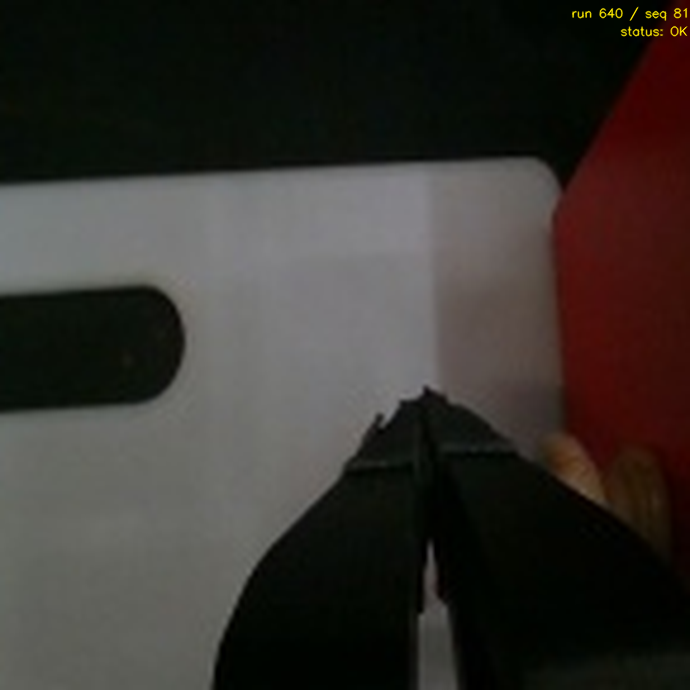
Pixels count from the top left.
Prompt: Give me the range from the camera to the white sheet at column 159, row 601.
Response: 7.0 inches

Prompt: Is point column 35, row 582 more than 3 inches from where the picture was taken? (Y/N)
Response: Y

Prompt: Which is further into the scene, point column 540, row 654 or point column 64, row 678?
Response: point column 64, row 678

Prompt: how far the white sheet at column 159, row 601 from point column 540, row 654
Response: 4.9 inches

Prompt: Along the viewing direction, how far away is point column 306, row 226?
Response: 7.8 inches

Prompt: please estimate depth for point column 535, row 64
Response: 8.2 inches

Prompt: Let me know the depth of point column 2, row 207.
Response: 7.8 inches

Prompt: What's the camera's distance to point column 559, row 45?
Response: 8.3 inches

